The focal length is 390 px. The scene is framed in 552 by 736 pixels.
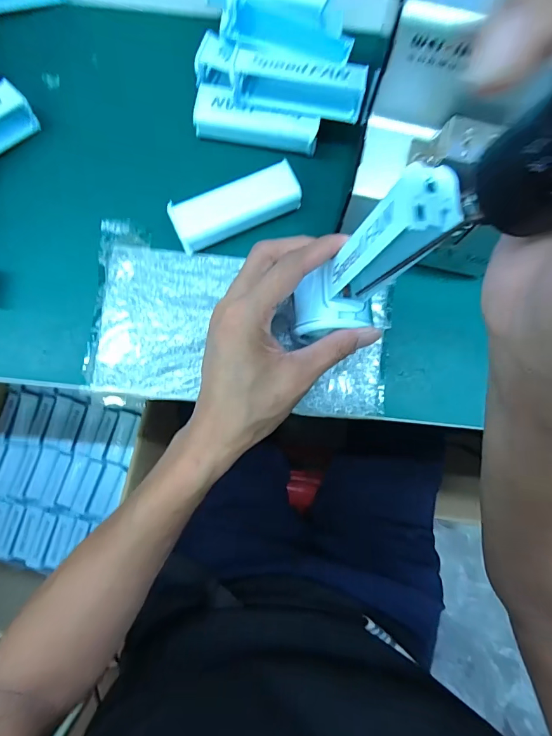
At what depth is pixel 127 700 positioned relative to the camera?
0.288 metres

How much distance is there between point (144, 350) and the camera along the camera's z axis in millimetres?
308

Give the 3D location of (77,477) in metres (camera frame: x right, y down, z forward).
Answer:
(-0.404, 0.223, 0.801)

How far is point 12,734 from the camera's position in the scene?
0.786 feet

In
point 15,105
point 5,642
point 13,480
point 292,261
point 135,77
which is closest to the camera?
point 292,261

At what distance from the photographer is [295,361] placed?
0.251m

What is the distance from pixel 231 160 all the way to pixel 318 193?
120 millimetres

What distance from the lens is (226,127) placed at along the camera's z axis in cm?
32.6

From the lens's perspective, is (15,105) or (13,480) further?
(13,480)

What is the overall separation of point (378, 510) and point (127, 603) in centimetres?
34.2

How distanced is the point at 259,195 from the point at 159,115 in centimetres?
15.9

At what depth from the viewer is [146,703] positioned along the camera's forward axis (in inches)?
10.92

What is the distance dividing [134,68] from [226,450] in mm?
360

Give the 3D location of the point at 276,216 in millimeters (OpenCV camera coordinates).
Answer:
(0, -125, 324)

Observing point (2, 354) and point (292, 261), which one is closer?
point (292, 261)

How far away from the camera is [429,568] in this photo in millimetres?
476

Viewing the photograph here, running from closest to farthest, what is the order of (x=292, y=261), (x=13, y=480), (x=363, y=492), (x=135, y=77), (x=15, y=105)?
(x=292, y=261) → (x=15, y=105) → (x=135, y=77) → (x=363, y=492) → (x=13, y=480)

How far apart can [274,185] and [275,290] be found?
0.121 m

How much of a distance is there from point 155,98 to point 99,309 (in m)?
0.217

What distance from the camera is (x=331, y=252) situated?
0.803 feet

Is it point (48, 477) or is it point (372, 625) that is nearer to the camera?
point (372, 625)

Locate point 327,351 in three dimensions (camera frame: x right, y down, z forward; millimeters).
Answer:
(33, -11, 256)

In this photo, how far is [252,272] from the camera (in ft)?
0.862
